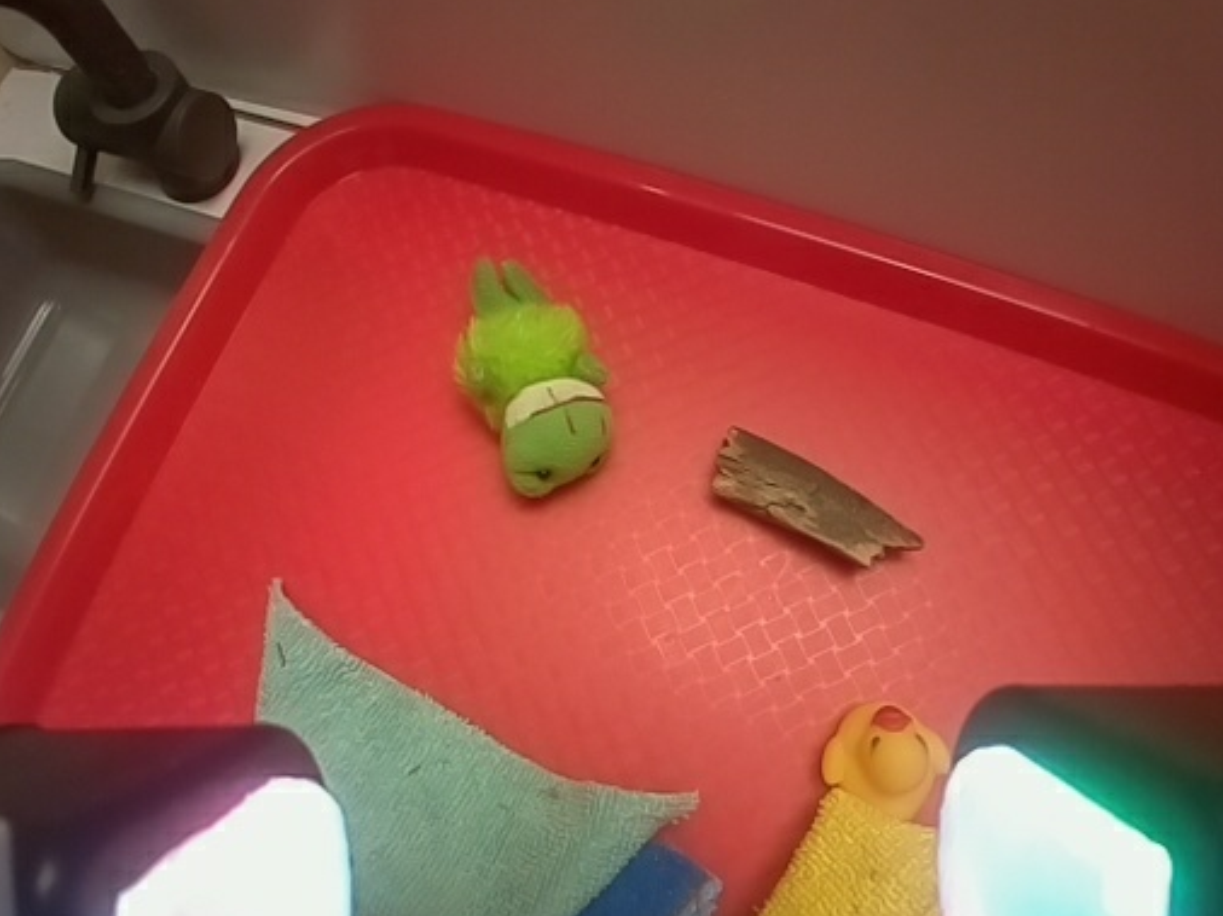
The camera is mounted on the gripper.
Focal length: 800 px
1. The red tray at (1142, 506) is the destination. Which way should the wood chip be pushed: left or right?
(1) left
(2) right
2
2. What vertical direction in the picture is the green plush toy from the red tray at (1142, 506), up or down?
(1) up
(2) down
1
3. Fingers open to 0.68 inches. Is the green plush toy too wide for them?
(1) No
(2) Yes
2
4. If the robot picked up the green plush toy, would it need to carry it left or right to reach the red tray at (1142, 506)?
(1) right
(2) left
1
